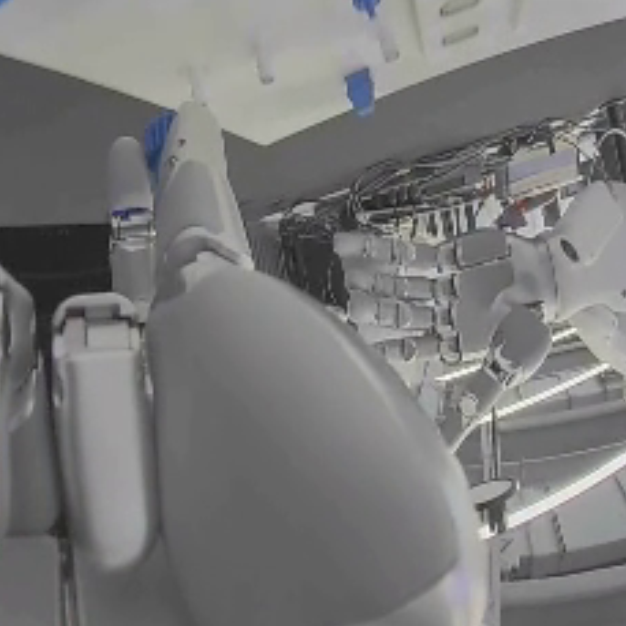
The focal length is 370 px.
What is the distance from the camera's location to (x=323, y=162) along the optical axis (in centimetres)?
49.2

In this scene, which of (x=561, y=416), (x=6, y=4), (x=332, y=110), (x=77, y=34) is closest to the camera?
(x=6, y=4)

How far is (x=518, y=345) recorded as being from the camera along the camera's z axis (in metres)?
0.271

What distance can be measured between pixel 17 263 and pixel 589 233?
853 millimetres

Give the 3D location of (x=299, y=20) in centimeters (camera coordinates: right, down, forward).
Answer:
(-0.4, -12.2, 16.8)

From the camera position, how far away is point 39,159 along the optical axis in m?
0.219

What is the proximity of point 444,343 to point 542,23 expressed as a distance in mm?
227

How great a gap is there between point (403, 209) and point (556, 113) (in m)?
0.332

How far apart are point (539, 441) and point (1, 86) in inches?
205.74

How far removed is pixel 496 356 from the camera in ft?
0.894

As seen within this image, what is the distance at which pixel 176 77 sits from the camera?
0.184 metres

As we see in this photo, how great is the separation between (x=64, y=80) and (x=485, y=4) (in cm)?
23.8

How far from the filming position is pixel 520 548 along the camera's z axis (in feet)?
10.117

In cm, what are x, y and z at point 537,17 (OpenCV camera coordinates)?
(16.1, -15.5, 19.6)

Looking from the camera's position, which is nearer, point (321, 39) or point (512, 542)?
point (321, 39)

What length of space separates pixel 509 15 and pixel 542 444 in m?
5.026

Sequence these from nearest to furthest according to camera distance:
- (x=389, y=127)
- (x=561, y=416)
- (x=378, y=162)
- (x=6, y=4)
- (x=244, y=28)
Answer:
(x=6, y=4) → (x=244, y=28) → (x=389, y=127) → (x=378, y=162) → (x=561, y=416)

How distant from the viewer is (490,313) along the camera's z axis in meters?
0.312

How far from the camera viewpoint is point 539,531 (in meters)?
3.126

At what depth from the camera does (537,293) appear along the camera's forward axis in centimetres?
29.8

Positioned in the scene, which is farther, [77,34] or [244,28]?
[244,28]

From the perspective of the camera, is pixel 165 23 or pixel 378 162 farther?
pixel 378 162

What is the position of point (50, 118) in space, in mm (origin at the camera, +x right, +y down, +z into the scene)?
(-161, -94, 176)
